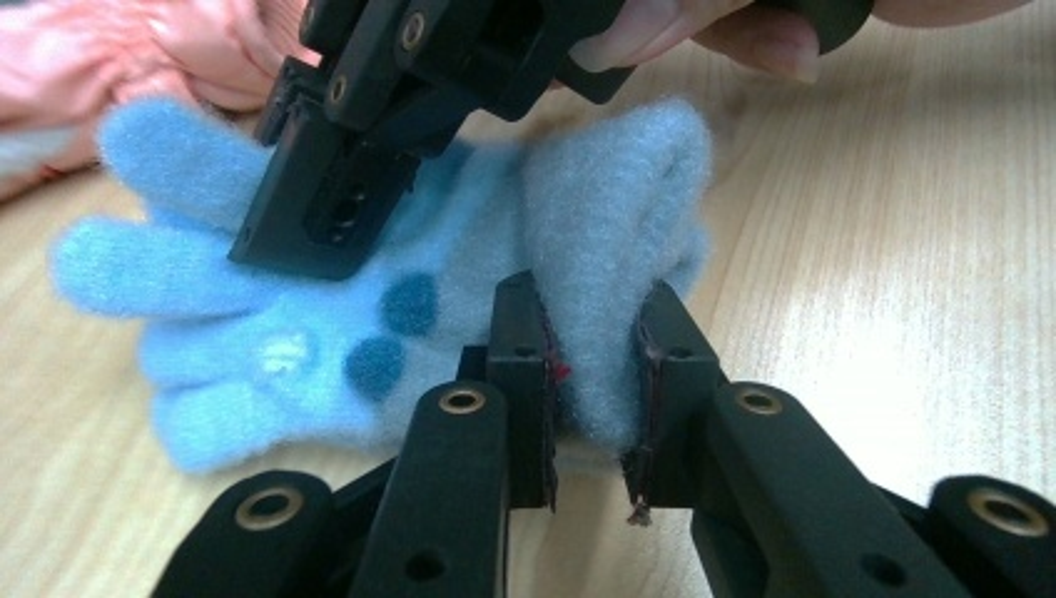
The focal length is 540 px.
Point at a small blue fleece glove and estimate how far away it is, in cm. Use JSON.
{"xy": [287, 357], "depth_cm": 11.5}
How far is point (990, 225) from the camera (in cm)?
13.6
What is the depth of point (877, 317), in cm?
12.7
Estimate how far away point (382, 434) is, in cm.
10.0
